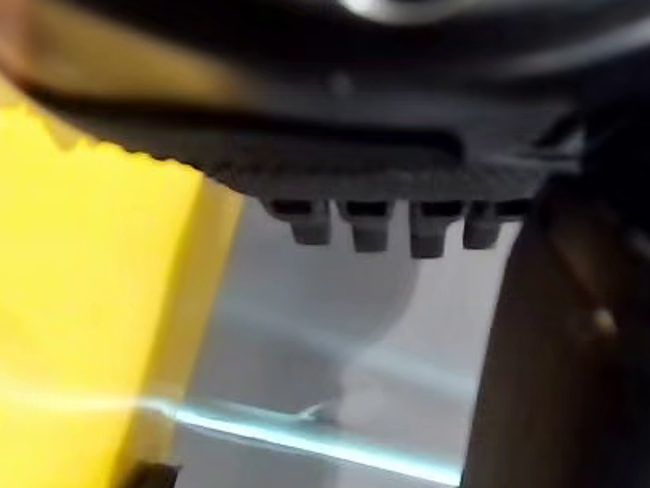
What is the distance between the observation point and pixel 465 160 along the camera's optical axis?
60 mm

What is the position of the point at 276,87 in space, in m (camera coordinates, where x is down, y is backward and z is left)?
(-0.016, -0.053, 0.005)

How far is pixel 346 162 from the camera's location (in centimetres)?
6.4

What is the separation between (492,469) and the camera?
0.212ft

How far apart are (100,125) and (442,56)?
0.130 feet

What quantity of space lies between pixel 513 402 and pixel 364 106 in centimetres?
4.3

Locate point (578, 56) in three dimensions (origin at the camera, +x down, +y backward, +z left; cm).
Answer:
(-1.8, -4.6, -2.5)

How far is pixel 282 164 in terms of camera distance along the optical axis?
66mm

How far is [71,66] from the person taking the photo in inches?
2.23

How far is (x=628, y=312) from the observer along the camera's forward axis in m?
0.05

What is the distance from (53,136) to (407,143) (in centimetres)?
20.4

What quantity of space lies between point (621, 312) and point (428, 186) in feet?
0.11

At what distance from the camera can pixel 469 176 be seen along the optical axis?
6.5cm

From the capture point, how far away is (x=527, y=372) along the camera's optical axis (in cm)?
5.8

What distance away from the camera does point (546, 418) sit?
0.05 m

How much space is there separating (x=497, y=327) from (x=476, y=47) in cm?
3.8

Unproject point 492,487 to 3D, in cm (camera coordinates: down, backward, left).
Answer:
(3.6, -6.4, -2.4)
